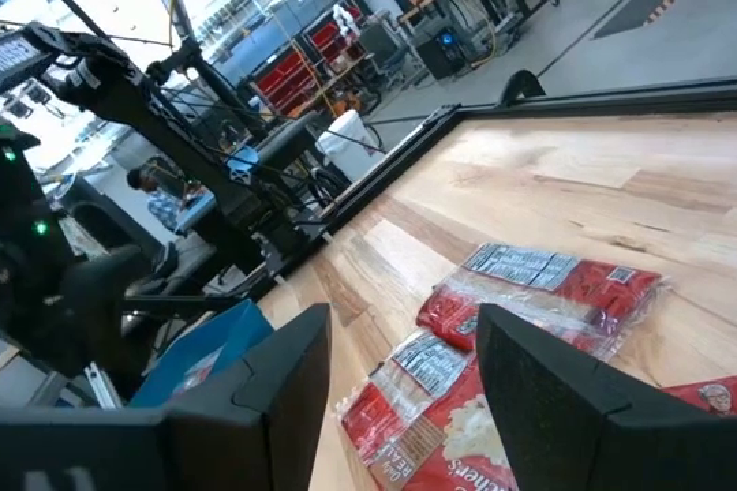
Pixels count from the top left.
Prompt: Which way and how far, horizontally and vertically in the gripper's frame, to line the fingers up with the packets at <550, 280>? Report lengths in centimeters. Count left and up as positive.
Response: [-13.6, -8.8]

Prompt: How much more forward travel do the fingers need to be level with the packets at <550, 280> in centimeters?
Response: 22.1

